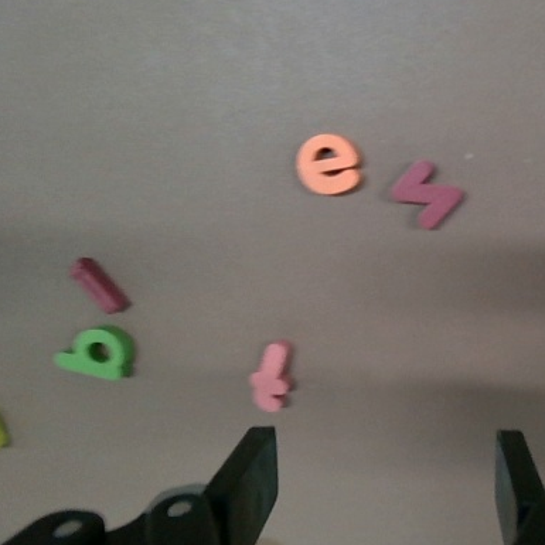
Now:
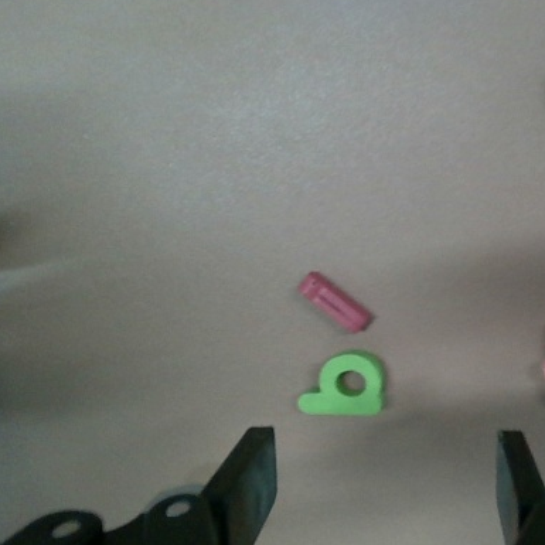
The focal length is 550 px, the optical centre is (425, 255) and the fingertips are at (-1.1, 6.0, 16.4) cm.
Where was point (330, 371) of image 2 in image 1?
[84, 339]
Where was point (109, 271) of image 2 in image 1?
out of view
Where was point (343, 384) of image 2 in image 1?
[93, 351]
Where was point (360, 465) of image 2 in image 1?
[99, 416]
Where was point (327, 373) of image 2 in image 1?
[81, 340]
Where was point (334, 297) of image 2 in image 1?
[99, 281]
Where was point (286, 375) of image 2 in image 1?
[46, 335]
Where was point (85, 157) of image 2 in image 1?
out of view
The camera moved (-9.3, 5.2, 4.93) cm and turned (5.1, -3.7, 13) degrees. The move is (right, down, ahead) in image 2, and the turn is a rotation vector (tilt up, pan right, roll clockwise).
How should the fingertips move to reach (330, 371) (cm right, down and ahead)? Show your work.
In image 1: (84, 339)
Lens distortion: small
Corrected for the turn = (84, 339) rotated by (-5.1, 3.7, -13) degrees = (156, 456)
Shift in x = 156 - 330 = -174 px
Pixels from centre = 156 - 425 = -269 px
Depth = (focal length × move right - pixels from centre × move ahead) / shift = (550 × (-9.3) - (-269) × 4.93) / (-174) = (-5115 - (-1326.17)) / (-174) = -3788.83 / (-174) = 21.8 cm
Right of the camera = (x - centre x) × depth / focal length = (330 - 425) × 21.8 / 550 = -3.8 cm
Down from the camera = (y - centre y) × depth / focal length = (371 - 255) × 21.8 / 550 = 4.6 cm
From the fingertips = (right, down, depth) - fingertips = (-3.8, 4.6, 21.8) - (-1.1, 6.0, 16.4) = (-2.7, -1.4, 5.4) cm
If I closed now, would that point be between the fingertips? no
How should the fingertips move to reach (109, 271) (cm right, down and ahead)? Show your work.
In image 1: out of view, so can't triangulate
Estimated depth ≈ 22.0 cm
Right of the camera ≈ -12.8 cm
Down from the camera ≈ 0.6 cm
From the fingertips = (right, down, depth) - fingertips = (-12.8, 0.6, 22.0) - (-1.1, 6.0, 16.4) = (-11.7, -5.4, 5.6) cm
If I closed now, would that point be between the fingertips? no
